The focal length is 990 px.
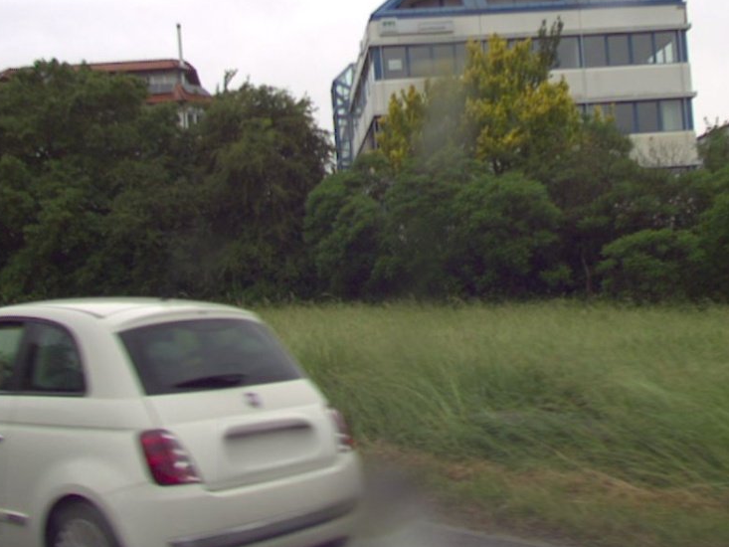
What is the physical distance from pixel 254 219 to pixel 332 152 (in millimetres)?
4701

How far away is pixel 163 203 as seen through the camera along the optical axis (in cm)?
3604

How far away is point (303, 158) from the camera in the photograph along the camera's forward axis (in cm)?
3932

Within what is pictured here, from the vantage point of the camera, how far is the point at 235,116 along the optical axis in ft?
123

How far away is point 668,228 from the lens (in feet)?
110

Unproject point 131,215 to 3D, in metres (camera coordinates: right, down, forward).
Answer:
(-8.31, -2.02, 35.46)

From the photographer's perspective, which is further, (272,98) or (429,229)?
(272,98)

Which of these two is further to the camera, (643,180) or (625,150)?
(625,150)

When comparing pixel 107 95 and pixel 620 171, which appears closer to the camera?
pixel 620 171

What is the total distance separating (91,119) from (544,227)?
17.7 metres

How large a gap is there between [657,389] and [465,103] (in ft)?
95.5

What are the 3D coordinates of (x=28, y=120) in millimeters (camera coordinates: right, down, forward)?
(-13014, -5754, 38424)

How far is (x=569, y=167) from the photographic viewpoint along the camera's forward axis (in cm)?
3270

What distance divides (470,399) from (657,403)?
9.97 feet

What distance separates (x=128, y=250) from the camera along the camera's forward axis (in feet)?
127

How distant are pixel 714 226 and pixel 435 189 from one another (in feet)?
27.0

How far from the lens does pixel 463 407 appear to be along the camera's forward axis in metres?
4.28

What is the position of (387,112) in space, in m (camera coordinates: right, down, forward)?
(1.09, -7.28, 46.42)

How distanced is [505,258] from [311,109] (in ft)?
51.9

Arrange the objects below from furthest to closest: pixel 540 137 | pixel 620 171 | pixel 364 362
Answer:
pixel 540 137
pixel 620 171
pixel 364 362

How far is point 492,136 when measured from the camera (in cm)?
3734

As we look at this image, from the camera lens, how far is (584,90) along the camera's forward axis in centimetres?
4722

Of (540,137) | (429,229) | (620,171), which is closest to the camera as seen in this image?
(429,229)
